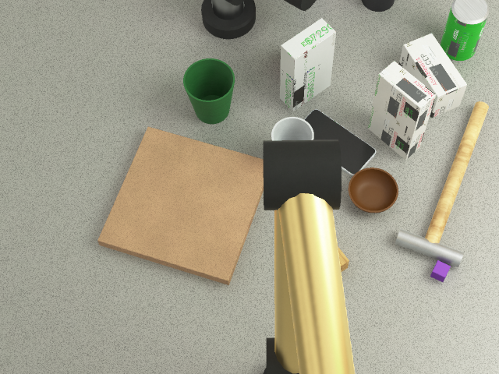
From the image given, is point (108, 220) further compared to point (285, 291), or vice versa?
point (108, 220)

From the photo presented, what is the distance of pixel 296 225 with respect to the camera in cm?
95.0

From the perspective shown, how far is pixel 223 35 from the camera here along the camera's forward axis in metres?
1.685

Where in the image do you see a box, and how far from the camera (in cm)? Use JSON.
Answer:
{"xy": [306, 64], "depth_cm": 151.7}

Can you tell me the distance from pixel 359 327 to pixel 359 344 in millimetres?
27

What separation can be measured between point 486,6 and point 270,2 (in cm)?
41.3

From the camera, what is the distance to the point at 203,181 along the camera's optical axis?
5.058ft

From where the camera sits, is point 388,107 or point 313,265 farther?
point 388,107

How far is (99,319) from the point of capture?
1458 millimetres

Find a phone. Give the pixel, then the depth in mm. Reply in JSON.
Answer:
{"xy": [349, 142], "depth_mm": 1585}

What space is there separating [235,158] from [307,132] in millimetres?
137

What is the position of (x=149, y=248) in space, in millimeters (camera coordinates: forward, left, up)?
(1489, 167, -102)

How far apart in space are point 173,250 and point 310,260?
1.899ft

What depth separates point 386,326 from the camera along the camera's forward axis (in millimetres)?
1442

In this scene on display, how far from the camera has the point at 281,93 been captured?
5.302 feet

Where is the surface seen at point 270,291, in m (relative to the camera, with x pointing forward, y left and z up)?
(1.473, -0.035, -0.173)

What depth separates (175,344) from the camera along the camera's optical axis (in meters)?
1.437

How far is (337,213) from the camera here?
5.028 feet
